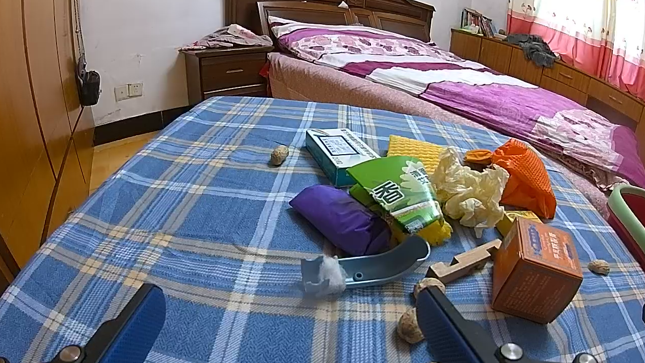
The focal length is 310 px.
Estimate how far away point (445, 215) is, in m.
0.236
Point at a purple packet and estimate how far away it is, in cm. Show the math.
Pixel: (341, 218)
Endpoints: (327, 239), (360, 203)
Size in pixels = √((360 − 327)² + (239 − 203)²) = 49 px
Real size ≈ 3.1 cm
Depth = focal length × real size ÷ size in pixels = 310 × 3.1 ÷ 49 = 19.6 cm
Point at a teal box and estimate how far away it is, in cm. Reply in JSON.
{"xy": [336, 155], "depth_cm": 27.4}
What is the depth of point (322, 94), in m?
1.326
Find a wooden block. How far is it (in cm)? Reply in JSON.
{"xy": [463, 264], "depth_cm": 17.5}
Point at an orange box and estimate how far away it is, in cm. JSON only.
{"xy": [536, 269], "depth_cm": 12.9}
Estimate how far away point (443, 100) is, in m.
0.919
